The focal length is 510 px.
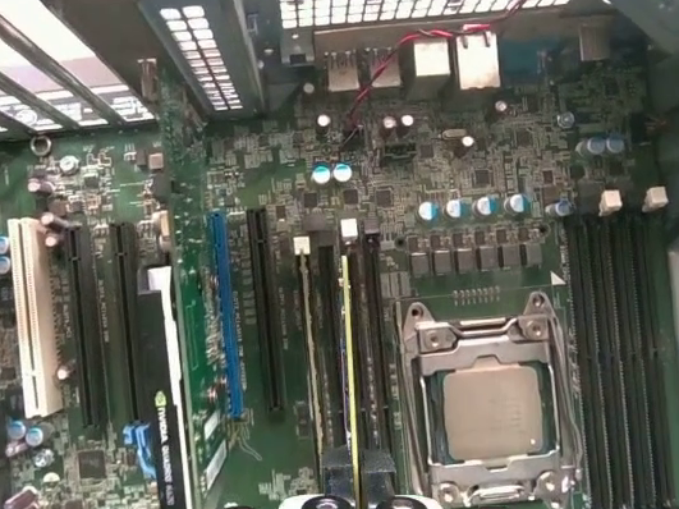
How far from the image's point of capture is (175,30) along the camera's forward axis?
149 mm

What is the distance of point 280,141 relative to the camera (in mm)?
233

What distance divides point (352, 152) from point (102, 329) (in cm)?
13.9

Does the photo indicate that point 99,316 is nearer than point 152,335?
No

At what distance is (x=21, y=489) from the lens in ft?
0.715

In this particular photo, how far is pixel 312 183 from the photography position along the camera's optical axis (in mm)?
233

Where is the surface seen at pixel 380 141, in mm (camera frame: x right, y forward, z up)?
(19, 234, 51)

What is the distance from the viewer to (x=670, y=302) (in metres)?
0.238

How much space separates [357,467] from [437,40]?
0.166m

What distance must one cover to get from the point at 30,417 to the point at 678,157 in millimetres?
304

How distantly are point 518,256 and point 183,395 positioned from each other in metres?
0.158

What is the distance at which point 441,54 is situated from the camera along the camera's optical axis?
8.26 inches

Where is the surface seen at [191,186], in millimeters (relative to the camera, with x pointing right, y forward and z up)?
(-54, 184, 25)

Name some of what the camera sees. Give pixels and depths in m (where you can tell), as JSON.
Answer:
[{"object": "socket", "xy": [489, 404], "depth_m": 0.224}, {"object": "white latches", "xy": [348, 229], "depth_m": 0.213}, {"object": "stick", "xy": [348, 360]}]

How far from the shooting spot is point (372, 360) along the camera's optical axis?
0.226 meters

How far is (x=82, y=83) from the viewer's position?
7.16 inches

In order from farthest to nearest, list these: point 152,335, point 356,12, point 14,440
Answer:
point 14,440, point 356,12, point 152,335

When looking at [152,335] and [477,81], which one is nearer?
[152,335]
